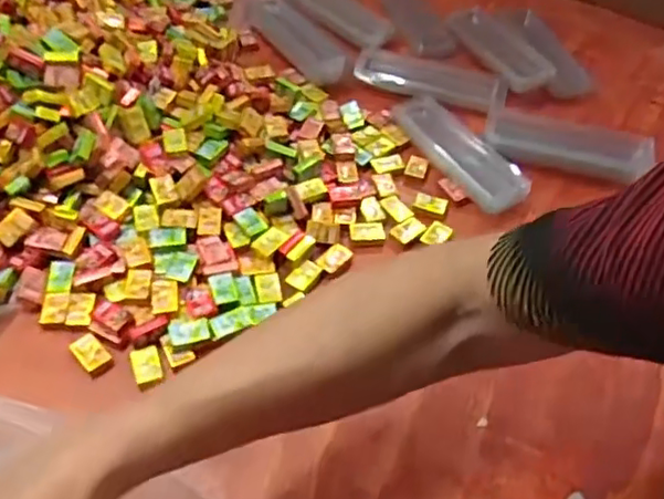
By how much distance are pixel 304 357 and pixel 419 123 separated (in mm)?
354

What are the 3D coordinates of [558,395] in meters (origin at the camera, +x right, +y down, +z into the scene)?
(0.146, 0.094, 0.446)

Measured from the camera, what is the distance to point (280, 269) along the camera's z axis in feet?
1.637

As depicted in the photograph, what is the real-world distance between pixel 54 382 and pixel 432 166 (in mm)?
333

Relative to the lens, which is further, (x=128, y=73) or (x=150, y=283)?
(x=128, y=73)

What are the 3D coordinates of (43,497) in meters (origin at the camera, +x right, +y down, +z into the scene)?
(-0.104, 0.089, 0.250)

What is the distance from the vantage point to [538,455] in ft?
1.400

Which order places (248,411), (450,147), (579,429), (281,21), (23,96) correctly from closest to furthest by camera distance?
1. (248,411)
2. (579,429)
3. (23,96)
4. (450,147)
5. (281,21)

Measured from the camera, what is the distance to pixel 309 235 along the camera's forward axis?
0.511 metres

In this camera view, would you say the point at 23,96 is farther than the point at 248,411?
Yes

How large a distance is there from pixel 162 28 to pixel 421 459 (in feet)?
1.415

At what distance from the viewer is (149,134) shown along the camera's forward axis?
1.793ft

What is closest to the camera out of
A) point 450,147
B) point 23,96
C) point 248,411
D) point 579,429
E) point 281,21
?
point 248,411

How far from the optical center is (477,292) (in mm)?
323

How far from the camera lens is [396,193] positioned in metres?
0.559

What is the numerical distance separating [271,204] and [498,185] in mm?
182

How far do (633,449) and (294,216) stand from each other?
0.925 feet

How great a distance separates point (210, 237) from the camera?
50.2 cm

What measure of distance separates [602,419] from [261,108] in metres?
0.360

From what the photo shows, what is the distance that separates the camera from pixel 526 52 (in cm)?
67.5

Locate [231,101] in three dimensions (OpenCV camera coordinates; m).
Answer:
(-0.085, -0.126, 0.589)

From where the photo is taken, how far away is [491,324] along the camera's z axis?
1.071 feet

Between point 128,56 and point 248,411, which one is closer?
point 248,411
